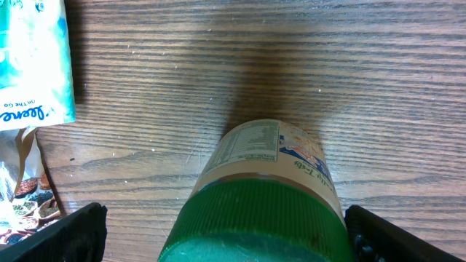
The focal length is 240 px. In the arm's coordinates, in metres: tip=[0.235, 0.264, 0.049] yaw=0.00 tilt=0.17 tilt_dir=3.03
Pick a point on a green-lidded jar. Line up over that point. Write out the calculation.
Green-lidded jar: at (261, 215)
Going straight down, the gripper lands at: (246, 150)
Error right in the image ~ 0.013 m
Error up in the image ~ 0.021 m, after correcting for the viewing angle (in raw pixels, the point is below the landing spot)
Image right, in the arm's axes = (cos(yaw), sin(yaw)) = (cos(0.00), sin(0.00)) = (1.000, 0.000)
Image up, in the arm's axes = (-sin(yaw), cos(yaw)) = (0.000, 1.000)
Move = error right * image right + error up * image up = 0.013 * (1.000, 0.000) + 0.021 * (0.000, 1.000) = (0.013, 0.021) m
New position = tip + move = (0.235, 0.264) + (0.013, 0.021) = (0.248, 0.285) m
Length of the move = sqrt(0.013**2 + 0.021**2) = 0.025 m
Already lined up (within 0.02 m)? 0.025 >= 0.02, so no
